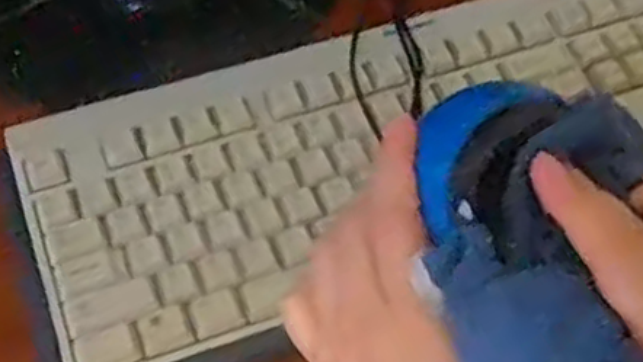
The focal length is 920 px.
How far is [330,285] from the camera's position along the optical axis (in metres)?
0.381

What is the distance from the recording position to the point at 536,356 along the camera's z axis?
1.024ft

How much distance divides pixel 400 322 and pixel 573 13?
0.798ft

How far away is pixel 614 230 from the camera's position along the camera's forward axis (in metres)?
0.319

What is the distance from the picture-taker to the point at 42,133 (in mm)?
462

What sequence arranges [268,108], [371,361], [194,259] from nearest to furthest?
[371,361] < [194,259] < [268,108]

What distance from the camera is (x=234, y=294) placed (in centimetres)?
41.7

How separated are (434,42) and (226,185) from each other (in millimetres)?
143

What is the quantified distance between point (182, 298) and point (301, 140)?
0.102 m

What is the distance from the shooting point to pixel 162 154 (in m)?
0.457

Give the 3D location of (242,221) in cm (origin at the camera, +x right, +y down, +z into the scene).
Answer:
(-3.8, 1.9, 43.7)

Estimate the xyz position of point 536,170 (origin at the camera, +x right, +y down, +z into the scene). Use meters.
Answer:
(0.077, -0.004, 0.335)

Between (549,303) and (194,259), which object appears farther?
(194,259)

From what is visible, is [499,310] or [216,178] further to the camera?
[216,178]

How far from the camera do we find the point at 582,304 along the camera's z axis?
1.020ft

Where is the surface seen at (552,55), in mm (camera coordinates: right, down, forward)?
(122, -66, 491)

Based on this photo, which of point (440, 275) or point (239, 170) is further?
point (239, 170)

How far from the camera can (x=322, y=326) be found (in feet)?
1.238

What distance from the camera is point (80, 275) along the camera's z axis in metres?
0.425

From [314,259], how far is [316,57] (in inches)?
5.49

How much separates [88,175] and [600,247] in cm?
25.1

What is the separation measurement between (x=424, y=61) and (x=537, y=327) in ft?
0.707

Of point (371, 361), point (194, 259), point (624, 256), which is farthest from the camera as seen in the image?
point (194, 259)
